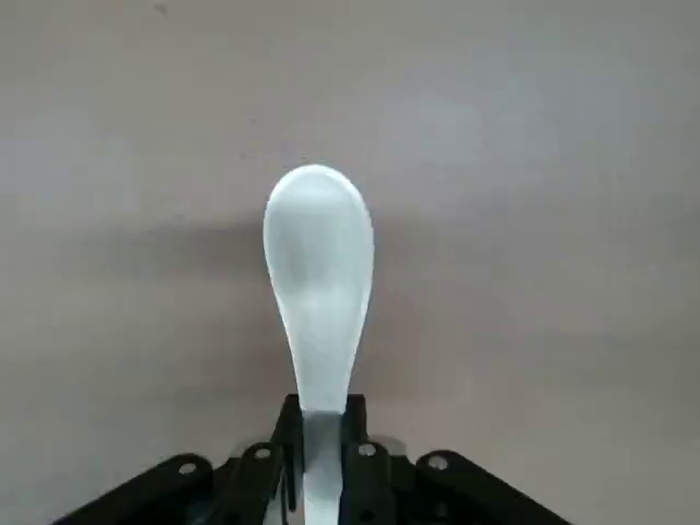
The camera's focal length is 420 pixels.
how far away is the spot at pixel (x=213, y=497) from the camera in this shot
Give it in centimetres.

The camera sees the spot at pixel (x=213, y=497) at a depth of 8.4 centimetres.

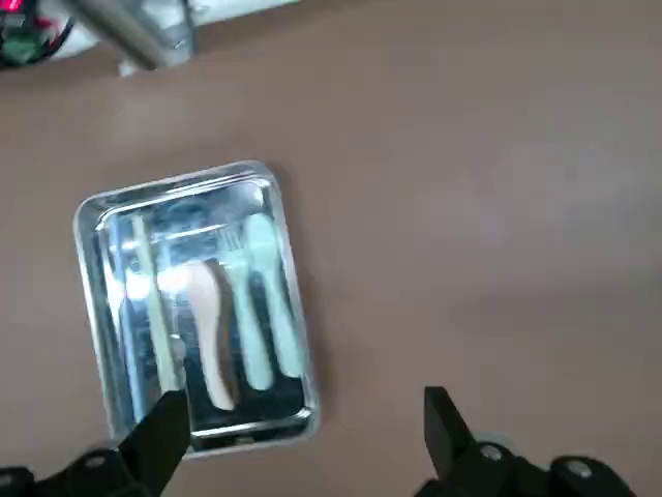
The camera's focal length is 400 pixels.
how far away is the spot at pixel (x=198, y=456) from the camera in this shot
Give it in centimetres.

The camera sees the spot at pixel (x=198, y=456) at a depth of 39.9 centimetres.

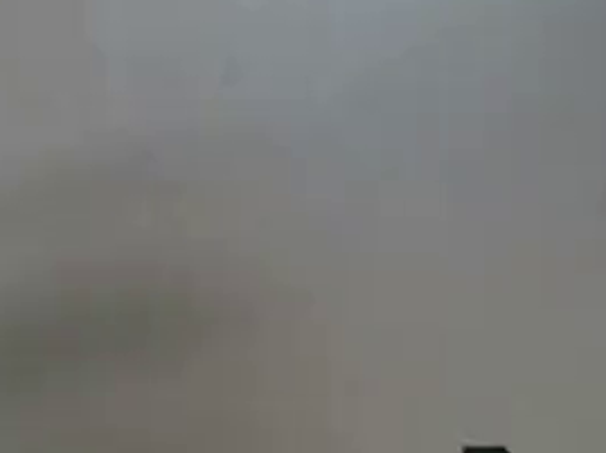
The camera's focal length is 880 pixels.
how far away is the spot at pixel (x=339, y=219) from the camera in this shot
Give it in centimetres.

The camera sees the spot at pixel (x=339, y=219) at a depth of 58.8 centimetres.

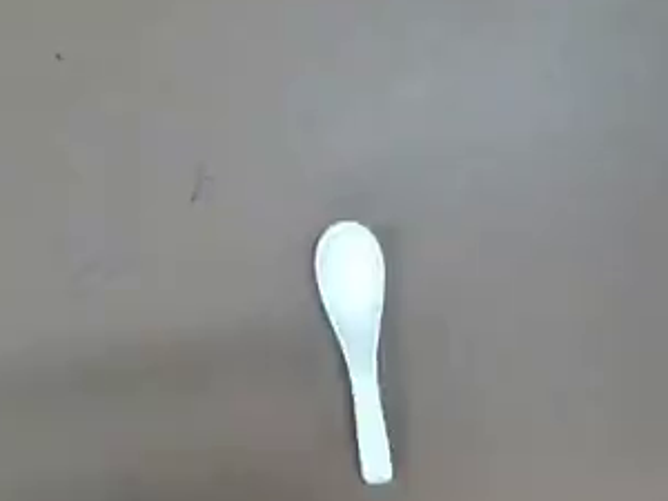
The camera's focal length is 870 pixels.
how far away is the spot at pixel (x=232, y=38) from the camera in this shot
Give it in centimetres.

The camera sees the spot at pixel (x=232, y=38) at a depth of 46.7 centimetres.

